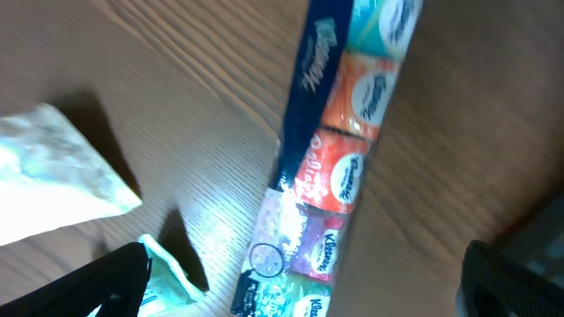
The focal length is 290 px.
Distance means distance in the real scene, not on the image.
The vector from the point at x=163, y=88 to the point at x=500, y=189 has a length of 31.0 cm.
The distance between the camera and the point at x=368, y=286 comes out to 26.7 cm.
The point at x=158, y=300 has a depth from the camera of 24.7 cm.
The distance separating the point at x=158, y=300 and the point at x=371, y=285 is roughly 19.2 cm.
